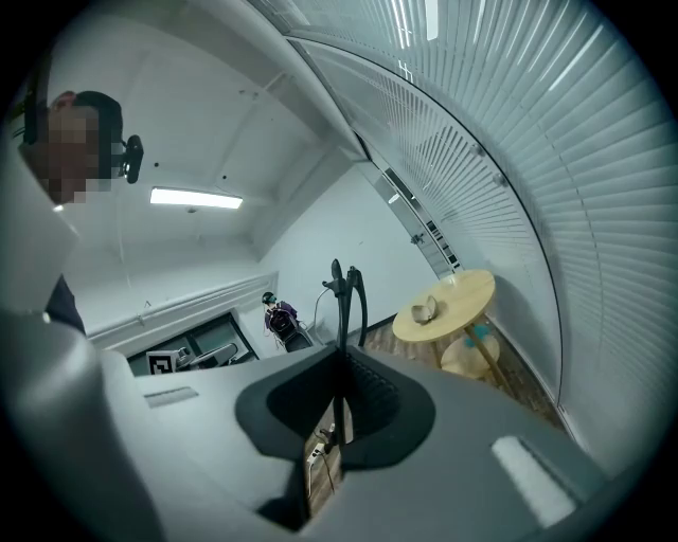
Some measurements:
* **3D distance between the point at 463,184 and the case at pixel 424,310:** 2.1 ft
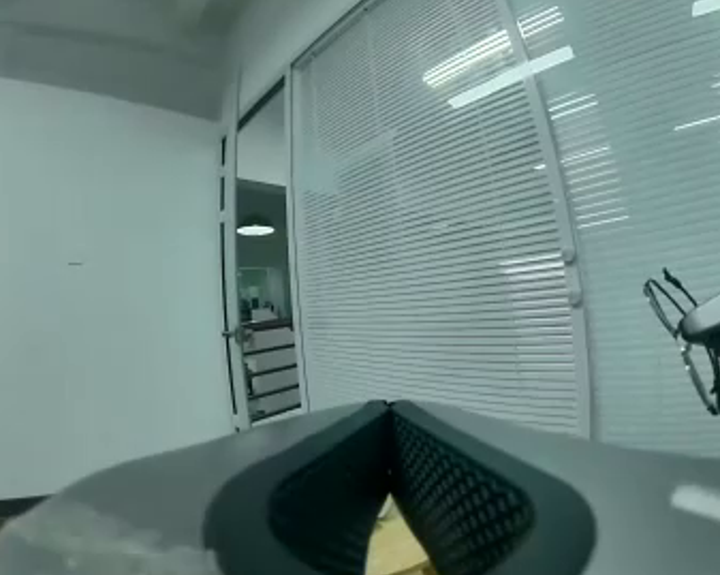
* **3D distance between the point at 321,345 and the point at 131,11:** 9.3 ft
